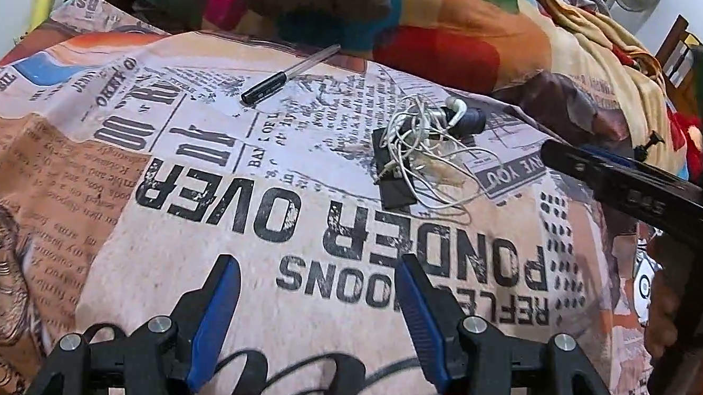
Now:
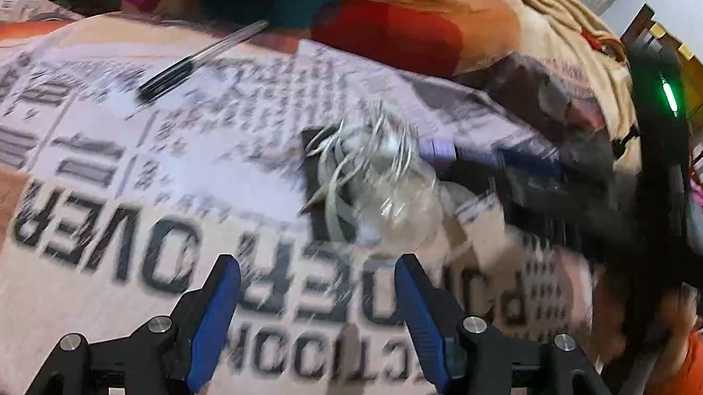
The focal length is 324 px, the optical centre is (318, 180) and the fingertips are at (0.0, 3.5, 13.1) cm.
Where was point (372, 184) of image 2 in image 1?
[425, 173]
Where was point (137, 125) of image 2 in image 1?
[244, 121]
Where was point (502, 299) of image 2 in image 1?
[526, 267]
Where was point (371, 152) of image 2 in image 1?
[425, 149]
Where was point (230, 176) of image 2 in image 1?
[320, 162]
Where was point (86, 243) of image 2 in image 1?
[207, 205]
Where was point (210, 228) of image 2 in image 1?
[307, 197]
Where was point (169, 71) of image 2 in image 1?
[266, 83]
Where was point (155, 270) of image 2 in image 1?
[267, 223]
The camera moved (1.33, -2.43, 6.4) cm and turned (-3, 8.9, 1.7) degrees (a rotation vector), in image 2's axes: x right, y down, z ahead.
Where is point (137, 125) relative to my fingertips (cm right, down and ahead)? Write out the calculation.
Match in image 1: (244, 121)
Lens distortion: too large to triangulate
Estimated depth ≈ 18.1 cm
Right of the camera ≈ -11.5 cm
Down from the camera ≈ -3.5 cm
Offset = (right, down, depth) - fingertips = (-11.5, -3.5, 18.1) - (0.0, 3.5, 13.1) = (-11.5, -7.0, 5.0) cm
Would closing now pinch that exact spot? no
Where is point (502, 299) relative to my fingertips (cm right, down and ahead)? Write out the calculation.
Match in image 1: (526, 267)
Lens distortion: too large to triangulate
Estimated depth ≈ 17.4 cm
Right of the camera ≈ 11.9 cm
Down from the camera ≈ 7.7 cm
Offset = (right, down, depth) - fingertips = (11.9, 7.7, 17.4) - (0.0, 3.5, 13.1) = (11.9, 4.2, 4.3) cm
Would closing now pinch that exact spot? no
